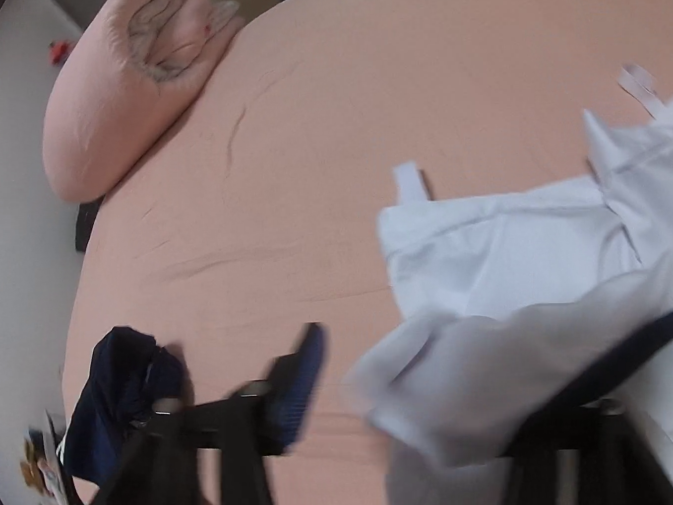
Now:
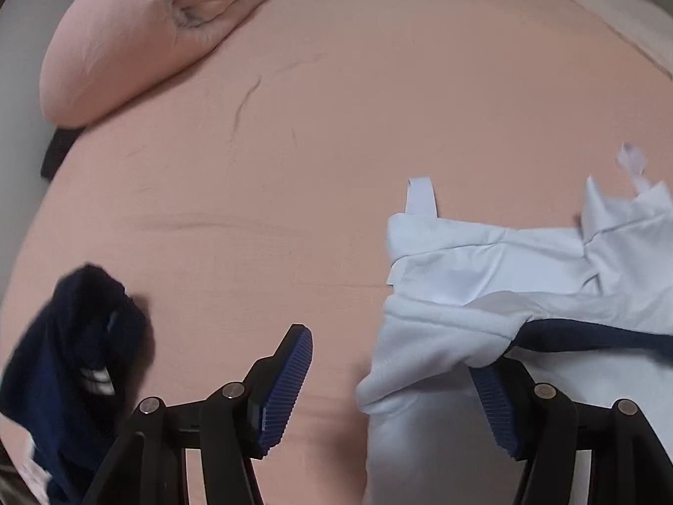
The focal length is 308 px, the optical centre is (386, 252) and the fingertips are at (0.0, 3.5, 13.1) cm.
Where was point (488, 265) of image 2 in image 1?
[489, 243]
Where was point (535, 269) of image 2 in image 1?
[544, 236]
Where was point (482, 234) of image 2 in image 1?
[477, 208]
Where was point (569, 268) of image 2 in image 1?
[584, 225]
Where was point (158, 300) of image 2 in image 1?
[189, 345]
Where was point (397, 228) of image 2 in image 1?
[386, 223]
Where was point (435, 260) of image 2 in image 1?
[428, 251]
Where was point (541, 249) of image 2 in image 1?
[548, 209]
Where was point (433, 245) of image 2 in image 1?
[424, 233]
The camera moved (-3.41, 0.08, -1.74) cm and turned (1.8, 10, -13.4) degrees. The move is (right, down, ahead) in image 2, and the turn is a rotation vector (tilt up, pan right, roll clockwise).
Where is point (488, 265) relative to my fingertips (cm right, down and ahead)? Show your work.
Match in image 1: (489, 243)
Lens distortion: small
Corrected for the turn = (489, 243) rotated by (-1.8, -10, 13.4) degrees = (431, 270)
Disparity in x = 431 - 488 = -57 px
Pixels from centre = 431 - 386 = 45 px
Depth = (focal length * move right - pixels from centre * move ahead) / disparity = (308 * (-3.41) - 45 * (-1.74)) / (-57) = (-1050.28 - (-78.3)) / (-57) = -971.98 / (-57) = 17.1 cm
Right of the camera ~ 5.9 cm
Down from the camera ~ 0.8 cm
Offset = (right, down, depth) - fingertips = (5.9, 0.8, 17.1) - (0.0, 3.5, 13.1) = (5.9, -2.7, 4.0) cm
Between the fingers? no
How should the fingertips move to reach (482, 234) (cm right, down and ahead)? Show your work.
Match in image 1: (477, 208)
Lens distortion: small
Corrected for the turn = (477, 208) rotated by (-1.8, -10, 13.4) degrees = (427, 234)
Disparity in x = 427 - 482 = -55 px
Pixels from centre = 427 - 386 = 41 px
Depth = (focal length * move right - pixels from centre * move ahead) / disparity = (308 * (-3.41) - 41 * (-1.74)) / (-55) = (-1050.28 - (-71.34)) / (-55) = -978.94 / (-55) = 17.8 cm
Right of the camera ~ 5.8 cm
Down from the camera ~ -1.1 cm
Offset = (right, down, depth) - fingertips = (5.8, -1.1, 17.8) - (0.0, 3.5, 13.1) = (5.8, -4.6, 4.7) cm
Between the fingers? no
